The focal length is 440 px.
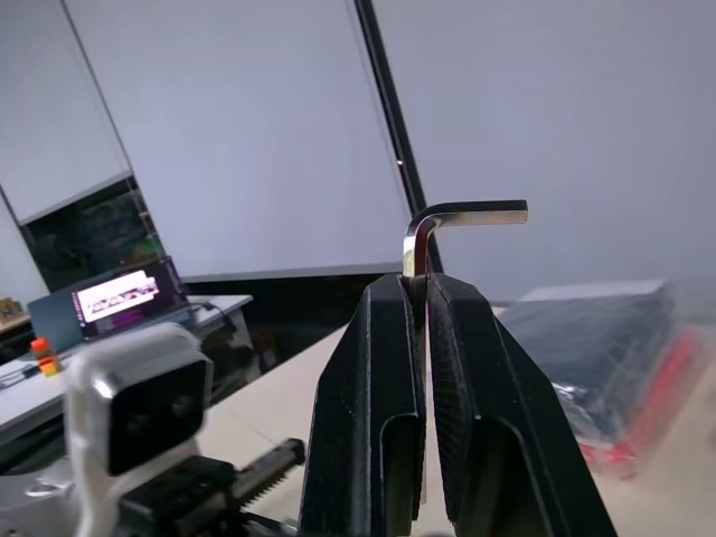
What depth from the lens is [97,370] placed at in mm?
159

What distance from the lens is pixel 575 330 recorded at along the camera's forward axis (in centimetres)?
40.9

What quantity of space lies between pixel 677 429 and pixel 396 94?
726 mm

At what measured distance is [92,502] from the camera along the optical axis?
6.61 inches

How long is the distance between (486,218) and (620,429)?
28.4cm

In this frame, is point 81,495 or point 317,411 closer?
point 317,411

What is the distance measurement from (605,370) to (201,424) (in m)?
0.30

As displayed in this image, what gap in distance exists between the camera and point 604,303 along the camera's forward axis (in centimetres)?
43.3

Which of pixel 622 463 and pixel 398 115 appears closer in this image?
pixel 622 463

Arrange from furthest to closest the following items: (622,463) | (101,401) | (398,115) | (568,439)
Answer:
(398,115), (622,463), (101,401), (568,439)

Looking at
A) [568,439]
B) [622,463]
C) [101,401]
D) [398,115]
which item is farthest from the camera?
[398,115]

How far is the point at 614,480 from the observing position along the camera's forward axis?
12.63 inches

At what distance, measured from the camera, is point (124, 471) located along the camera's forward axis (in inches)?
6.72

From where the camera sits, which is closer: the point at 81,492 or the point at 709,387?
the point at 81,492

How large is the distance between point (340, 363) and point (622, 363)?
348 mm

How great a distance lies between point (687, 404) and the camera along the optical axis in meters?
0.37

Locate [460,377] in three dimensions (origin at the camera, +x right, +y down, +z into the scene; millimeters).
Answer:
(16, 16, 66)

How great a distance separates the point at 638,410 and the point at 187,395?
31.9cm

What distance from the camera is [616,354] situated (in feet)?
1.15

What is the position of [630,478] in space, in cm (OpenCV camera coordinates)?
(20.3, 15.3, 31.9)

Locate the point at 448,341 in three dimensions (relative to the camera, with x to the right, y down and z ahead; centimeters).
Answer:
(1.6, 1.2, 7.5)

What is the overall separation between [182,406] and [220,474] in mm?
32

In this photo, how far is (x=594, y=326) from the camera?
0.40 m
